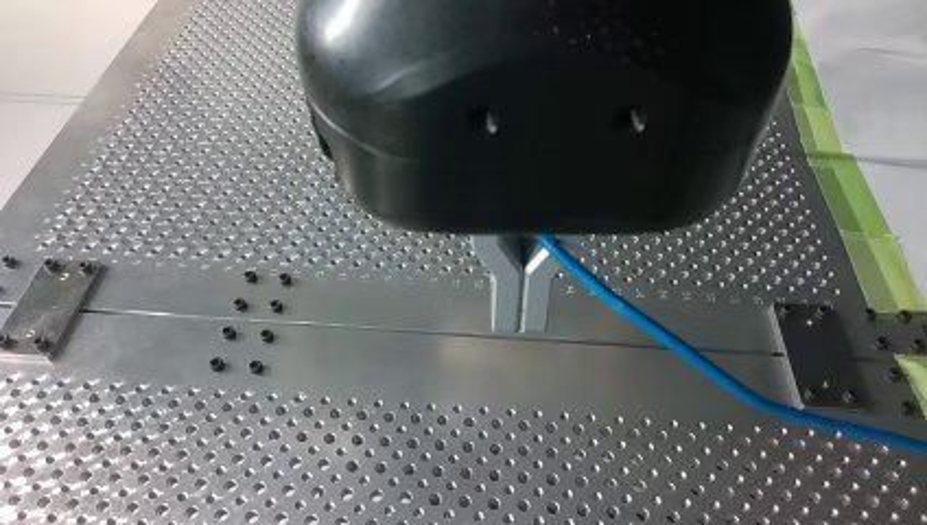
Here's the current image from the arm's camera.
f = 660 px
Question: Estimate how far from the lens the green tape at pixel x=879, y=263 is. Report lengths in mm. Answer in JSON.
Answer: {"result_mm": 602}

